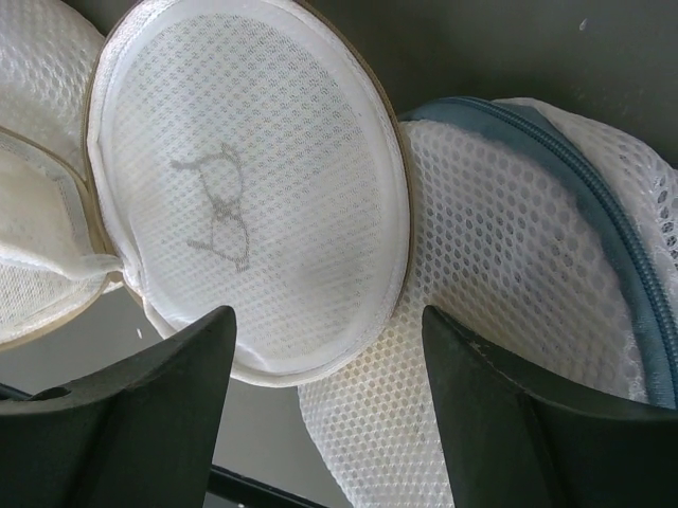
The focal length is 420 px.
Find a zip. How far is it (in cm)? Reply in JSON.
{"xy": [575, 161], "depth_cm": 10.0}
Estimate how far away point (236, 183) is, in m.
0.172
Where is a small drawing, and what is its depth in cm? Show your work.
Position in the image: (219, 169)
Edge pixels: (204, 155), (225, 259)
Size in pixels = √((225 − 204)² + (259 − 155)²) = 106 px
Physical size ≈ 4.6 cm
Distance from the camera = focal length × physical size ÷ size in pixels = 420 × 4.6 ÷ 106 = 18.2 cm
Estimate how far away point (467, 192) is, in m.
0.122
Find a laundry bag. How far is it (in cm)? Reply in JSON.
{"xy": [545, 209], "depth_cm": 10.7}
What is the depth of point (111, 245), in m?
0.201
